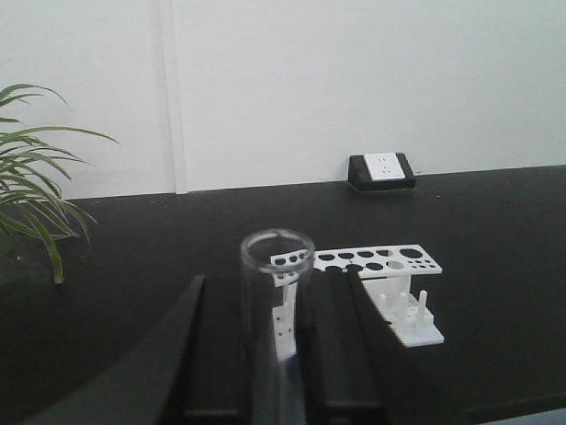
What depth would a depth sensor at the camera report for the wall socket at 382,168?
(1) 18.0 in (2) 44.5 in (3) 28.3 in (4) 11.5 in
(2) 44.5 in
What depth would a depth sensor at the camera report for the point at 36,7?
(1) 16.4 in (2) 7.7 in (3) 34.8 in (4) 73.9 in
(3) 34.8 in
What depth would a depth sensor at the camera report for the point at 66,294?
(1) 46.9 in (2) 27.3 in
(2) 27.3 in
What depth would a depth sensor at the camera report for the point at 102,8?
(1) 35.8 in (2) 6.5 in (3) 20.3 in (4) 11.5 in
(1) 35.8 in
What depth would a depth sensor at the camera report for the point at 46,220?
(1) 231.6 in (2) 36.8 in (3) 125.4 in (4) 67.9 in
(2) 36.8 in
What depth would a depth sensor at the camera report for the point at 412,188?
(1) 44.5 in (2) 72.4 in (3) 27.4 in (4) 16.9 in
(1) 44.5 in
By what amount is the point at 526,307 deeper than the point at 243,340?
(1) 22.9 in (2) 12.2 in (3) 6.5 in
(1) 22.9 in
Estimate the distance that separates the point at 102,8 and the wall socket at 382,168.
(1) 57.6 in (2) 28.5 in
(2) 28.5 in
